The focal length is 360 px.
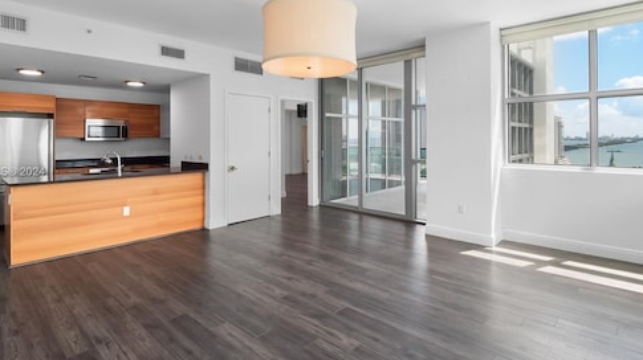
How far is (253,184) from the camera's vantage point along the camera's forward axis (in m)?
6.17

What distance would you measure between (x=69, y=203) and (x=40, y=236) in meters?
0.46

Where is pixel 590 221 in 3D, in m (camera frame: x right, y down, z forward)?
(3.08, 0.47, 4.40)

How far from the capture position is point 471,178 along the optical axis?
4895 mm

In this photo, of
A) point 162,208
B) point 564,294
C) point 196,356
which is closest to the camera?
point 196,356

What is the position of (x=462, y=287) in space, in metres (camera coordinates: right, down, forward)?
(1.26, 0.98, 3.40)

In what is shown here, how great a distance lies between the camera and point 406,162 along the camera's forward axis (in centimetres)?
609

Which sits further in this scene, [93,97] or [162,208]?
[93,97]

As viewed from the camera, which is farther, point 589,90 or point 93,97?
point 93,97

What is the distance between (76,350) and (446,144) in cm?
459

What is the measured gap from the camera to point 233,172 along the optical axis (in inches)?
230

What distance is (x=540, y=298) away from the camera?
321 cm

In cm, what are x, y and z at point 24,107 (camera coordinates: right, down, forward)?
(-487, -118, 563)

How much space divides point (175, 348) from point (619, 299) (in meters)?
3.54

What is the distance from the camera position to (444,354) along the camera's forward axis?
2342mm

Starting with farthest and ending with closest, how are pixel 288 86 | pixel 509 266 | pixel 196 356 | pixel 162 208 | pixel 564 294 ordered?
pixel 288 86 > pixel 162 208 > pixel 509 266 > pixel 564 294 > pixel 196 356

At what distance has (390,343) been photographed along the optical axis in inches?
96.3

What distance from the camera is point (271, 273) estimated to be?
3.68 metres

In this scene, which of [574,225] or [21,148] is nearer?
[574,225]

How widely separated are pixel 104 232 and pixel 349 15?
3957 millimetres

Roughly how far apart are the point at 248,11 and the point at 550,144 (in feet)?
13.4

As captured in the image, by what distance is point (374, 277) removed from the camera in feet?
11.9

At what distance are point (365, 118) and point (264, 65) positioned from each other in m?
4.39
